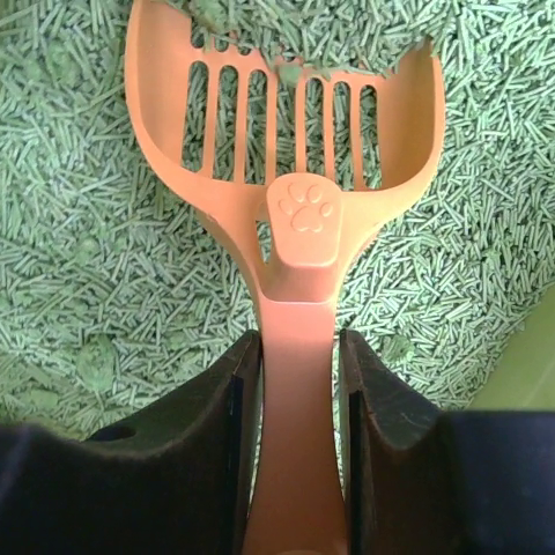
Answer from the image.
To center on the green litter seen at (116, 306), the arm must translate left.
Counting only the direction the gripper points, the orange slotted scoop is ahead of the jaw tips by 1.0 centimetres.
The side-to-side move that centers the gripper on the orange slotted scoop is 0.8 centimetres right.
Ignoring sideways offset, the green litter seen at (116, 306) is ahead of the fingertips along the tool axis by 4.5 centimetres.
